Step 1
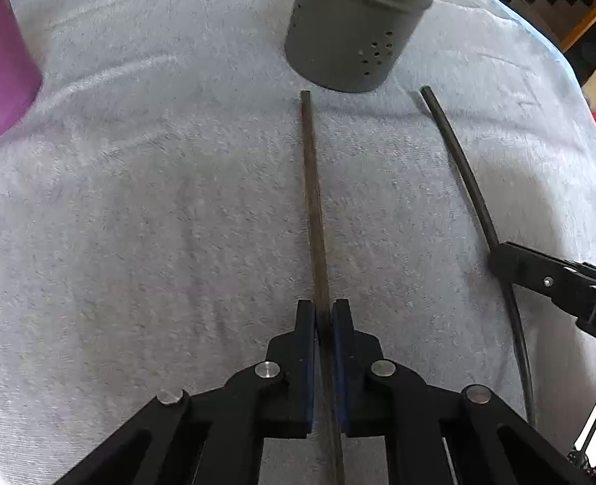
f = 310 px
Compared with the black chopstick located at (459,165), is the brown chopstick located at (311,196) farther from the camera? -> No
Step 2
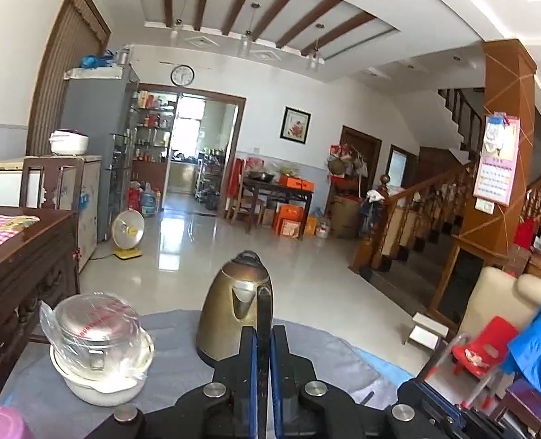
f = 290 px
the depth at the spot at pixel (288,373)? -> Looks like 8.4 cm.
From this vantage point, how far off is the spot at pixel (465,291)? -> Estimated at 192.0 cm.
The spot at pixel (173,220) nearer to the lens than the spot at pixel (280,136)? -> Yes
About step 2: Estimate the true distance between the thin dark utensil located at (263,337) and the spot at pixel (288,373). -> It comes to 2.6 cm.
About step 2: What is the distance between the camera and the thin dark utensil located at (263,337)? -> It's roughly 10.9 cm from the lens.
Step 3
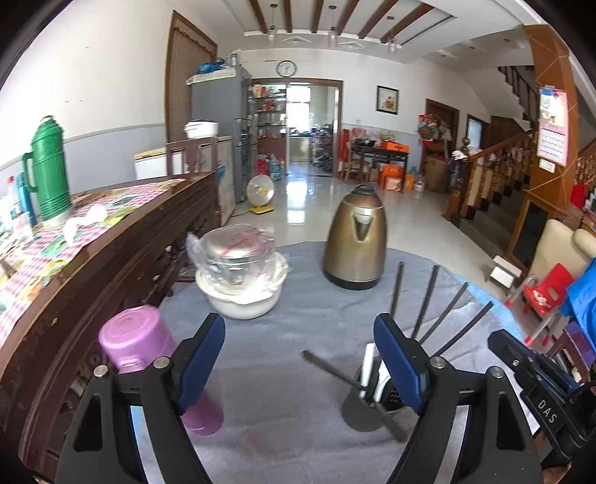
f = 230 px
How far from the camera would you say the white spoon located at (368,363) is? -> Estimated at 24.6 cm.
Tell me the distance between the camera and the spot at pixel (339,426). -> That's 26.1 cm.
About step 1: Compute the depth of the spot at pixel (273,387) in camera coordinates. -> 7.1 cm.
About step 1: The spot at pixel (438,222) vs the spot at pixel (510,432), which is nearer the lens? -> Pretty sure it's the spot at pixel (510,432).
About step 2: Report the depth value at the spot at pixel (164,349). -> Maybe 52.6 cm.
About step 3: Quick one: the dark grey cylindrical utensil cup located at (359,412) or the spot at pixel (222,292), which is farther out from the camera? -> I'd go with the spot at pixel (222,292).
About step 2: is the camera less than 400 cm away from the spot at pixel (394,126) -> No
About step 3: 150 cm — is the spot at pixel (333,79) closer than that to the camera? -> No
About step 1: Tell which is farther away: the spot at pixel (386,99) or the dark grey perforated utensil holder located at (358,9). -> Looks like the spot at pixel (386,99).
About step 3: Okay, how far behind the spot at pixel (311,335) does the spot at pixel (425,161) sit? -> 360.3 cm behind.
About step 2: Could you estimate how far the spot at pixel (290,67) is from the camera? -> It's about 428.7 cm away.
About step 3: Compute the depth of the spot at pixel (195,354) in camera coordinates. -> 8.0 cm.
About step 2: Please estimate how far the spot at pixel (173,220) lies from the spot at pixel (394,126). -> They're about 447.4 cm apart.
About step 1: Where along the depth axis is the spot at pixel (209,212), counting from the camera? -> The depth is 13.2 cm.
